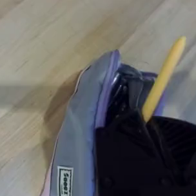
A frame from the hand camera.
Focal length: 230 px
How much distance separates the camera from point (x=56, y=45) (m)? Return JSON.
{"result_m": 0.326}

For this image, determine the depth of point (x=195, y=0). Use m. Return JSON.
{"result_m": 0.424}

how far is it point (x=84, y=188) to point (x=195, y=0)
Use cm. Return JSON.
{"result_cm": 37.3}

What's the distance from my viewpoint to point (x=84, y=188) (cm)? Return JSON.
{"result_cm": 23.5}

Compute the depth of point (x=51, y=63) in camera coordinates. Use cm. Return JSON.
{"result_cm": 32.0}

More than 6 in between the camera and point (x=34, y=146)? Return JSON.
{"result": true}

